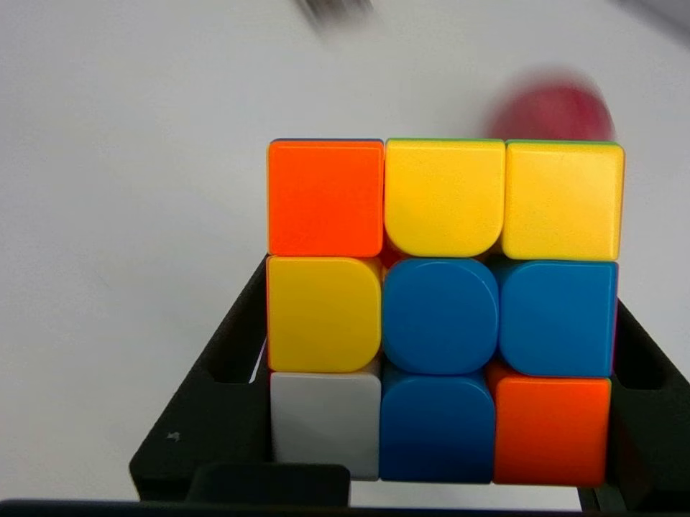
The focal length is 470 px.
The point at (437, 363) — depth?
1: 8.3cm
2: 28.1cm
3: 15.3cm
4: 4.5cm
=> 1
Depth to the point at (559, 495), please.
1: 26.3cm
2: 12.7cm
3: 3.0cm
4: 6.1cm
=> 1
Is the distance from the camera to the point at (364, 342) smaller than the distance from the camera to the point at (70, 225)?
1: No
2: Yes
=> 2
how far away is the point at (18, 309) from the camera in this shot
1: 15.2cm
2: 30.7cm
=> 2
Give me the depth of the point at (688, 207).
1: 47.7cm
2: 32.4cm
3: 21.9cm
4: 70.3cm
=> 2
Can you estimate how far the point at (18, 309) is from the point at (70, 225)?
1: 6.2cm
2: 3.6cm
=> 1
